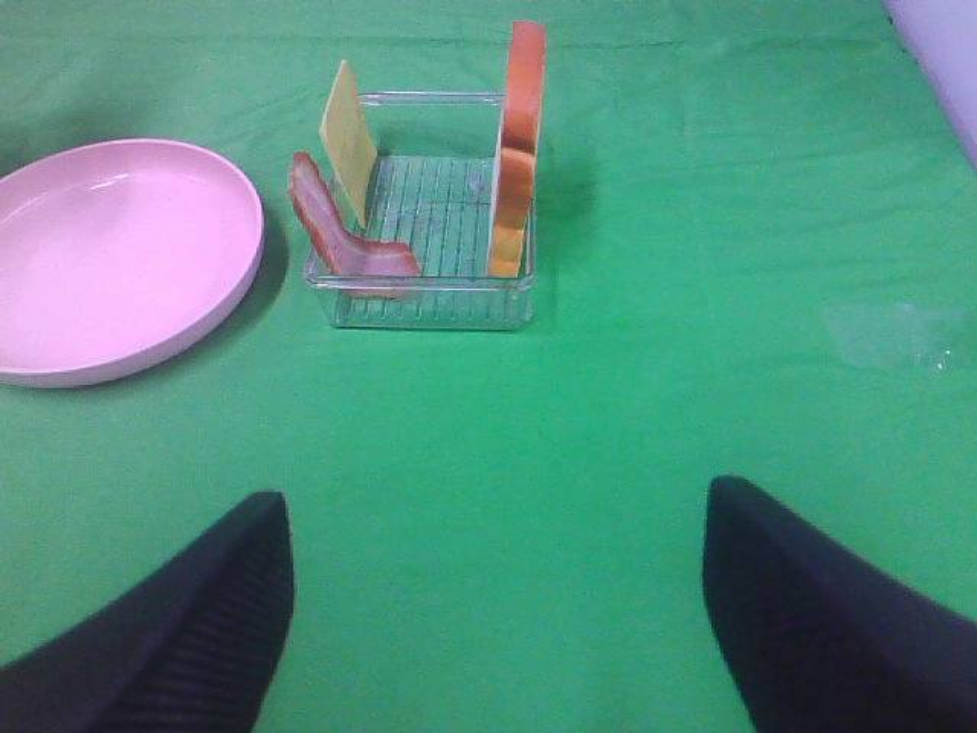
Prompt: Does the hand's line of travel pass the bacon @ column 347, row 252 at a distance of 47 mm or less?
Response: No

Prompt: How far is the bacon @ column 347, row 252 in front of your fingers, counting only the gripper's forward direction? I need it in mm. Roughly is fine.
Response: 378

